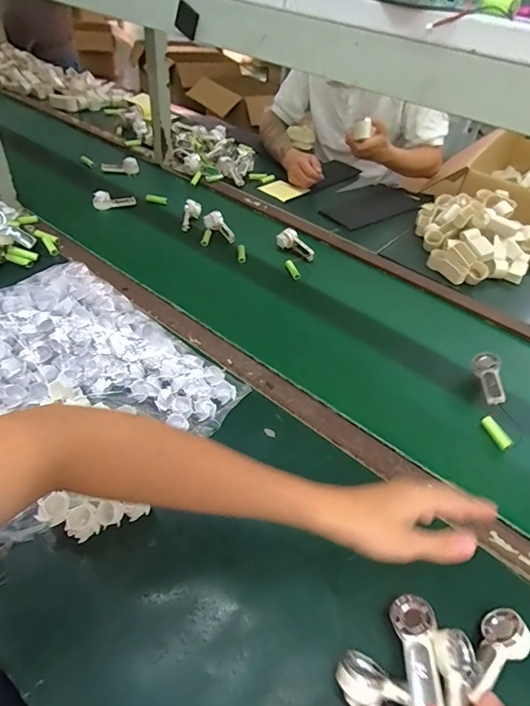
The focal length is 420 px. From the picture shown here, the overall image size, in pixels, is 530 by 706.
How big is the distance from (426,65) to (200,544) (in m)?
0.499

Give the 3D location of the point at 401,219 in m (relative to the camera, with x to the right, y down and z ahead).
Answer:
(0.360, -0.352, 1.107)

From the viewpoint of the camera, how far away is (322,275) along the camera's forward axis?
2.879 ft

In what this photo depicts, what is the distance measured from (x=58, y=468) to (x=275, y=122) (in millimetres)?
1313

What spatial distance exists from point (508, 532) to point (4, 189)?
1.080 m

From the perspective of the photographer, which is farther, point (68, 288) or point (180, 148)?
point (180, 148)

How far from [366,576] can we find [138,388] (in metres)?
0.365

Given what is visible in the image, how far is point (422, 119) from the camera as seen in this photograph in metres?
1.187

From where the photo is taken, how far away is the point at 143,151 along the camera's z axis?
1249 mm

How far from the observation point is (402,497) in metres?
0.379

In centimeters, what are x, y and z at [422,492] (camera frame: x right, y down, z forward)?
(14.7, 12.9, 38.9)

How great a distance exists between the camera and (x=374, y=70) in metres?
0.362

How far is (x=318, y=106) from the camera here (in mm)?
1313

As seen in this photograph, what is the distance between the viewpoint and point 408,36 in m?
0.321

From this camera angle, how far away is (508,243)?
0.911 meters

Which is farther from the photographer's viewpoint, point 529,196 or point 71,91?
point 71,91

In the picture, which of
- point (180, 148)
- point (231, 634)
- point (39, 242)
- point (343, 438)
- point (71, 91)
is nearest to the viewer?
point (231, 634)

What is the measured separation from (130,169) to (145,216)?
0.218 meters

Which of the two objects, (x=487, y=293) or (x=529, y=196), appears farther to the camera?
(x=529, y=196)

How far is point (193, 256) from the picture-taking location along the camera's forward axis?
968 millimetres

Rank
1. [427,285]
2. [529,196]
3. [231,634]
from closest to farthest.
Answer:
[231,634]
[427,285]
[529,196]

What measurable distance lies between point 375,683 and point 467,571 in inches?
6.54

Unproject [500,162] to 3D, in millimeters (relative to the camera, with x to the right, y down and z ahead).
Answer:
(862, -695, 1533)
